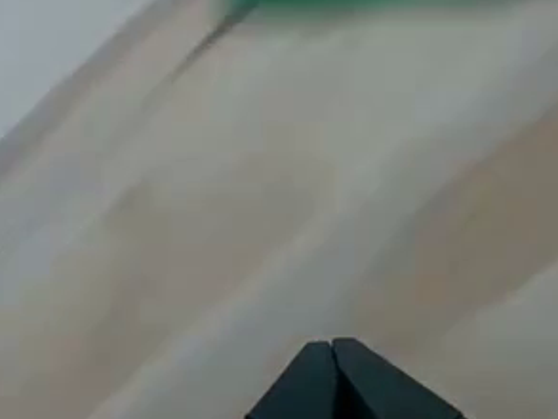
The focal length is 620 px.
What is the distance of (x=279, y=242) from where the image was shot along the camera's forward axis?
0.160 meters

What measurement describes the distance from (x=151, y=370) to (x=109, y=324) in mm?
18

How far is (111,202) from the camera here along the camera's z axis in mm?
176

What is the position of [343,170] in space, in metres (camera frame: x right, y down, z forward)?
(0.017, -0.010, 0.162)

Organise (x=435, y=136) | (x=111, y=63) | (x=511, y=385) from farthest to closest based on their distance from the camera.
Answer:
(x=111, y=63) → (x=435, y=136) → (x=511, y=385)

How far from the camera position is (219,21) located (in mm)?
184

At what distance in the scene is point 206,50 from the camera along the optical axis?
183 mm

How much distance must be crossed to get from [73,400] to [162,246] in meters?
0.048

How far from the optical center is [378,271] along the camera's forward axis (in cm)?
15.2

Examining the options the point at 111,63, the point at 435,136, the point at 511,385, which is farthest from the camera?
the point at 111,63

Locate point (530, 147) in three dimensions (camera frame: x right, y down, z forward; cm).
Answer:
(6.1, -1.5, 15.2)

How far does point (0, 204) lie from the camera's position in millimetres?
185

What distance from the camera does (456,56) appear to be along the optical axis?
164mm

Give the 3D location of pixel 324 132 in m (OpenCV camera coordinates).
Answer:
(0.012, -0.020, 0.166)

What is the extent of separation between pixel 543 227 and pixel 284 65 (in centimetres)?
8.0

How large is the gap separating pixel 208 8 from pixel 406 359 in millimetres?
115

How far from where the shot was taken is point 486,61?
16.1cm

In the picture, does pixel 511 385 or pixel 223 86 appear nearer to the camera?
pixel 511 385

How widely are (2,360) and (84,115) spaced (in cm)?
7.6

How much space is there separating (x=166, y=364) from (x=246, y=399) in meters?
0.024

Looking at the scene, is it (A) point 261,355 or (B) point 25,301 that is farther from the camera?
(B) point 25,301

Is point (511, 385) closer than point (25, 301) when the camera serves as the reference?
Yes

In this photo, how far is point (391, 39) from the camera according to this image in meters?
0.169
